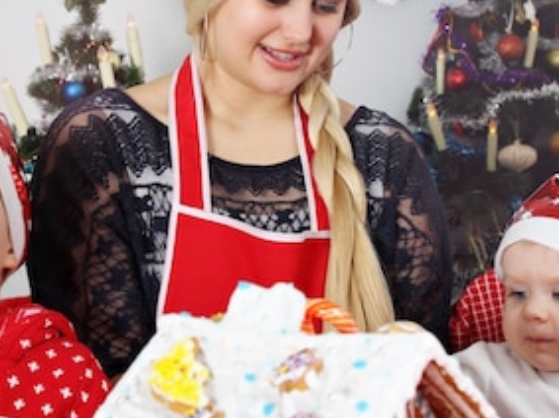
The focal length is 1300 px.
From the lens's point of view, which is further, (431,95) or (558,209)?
(431,95)

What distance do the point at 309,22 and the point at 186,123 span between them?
0.90 ft

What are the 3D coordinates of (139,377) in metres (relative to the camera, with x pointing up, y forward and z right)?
(-0.13, 1.02, -0.11)

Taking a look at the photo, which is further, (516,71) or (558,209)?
(516,71)

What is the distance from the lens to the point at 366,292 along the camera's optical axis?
6.98ft

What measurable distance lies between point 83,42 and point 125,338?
1.73m

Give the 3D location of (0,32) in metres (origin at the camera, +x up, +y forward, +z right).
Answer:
(0.57, 4.23, -0.90)

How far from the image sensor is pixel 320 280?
7.09 ft

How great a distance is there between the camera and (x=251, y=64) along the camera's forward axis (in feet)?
7.07

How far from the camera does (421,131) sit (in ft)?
14.2

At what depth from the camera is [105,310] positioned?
2122 mm

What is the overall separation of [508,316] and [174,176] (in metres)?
0.59

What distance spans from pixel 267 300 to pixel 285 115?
129cm

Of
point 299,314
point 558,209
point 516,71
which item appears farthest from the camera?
point 516,71

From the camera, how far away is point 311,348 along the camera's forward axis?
97cm

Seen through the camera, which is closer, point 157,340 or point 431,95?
point 157,340

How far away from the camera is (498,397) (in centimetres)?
205

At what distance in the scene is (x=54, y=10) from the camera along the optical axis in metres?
4.26

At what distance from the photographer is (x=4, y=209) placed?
1776 mm

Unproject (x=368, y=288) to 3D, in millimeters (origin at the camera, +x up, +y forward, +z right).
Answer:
(-131, 2129, 145)

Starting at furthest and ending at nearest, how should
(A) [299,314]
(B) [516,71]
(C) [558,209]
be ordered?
(B) [516,71] > (C) [558,209] > (A) [299,314]

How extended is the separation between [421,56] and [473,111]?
2.05ft

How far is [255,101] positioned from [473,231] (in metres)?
1.96
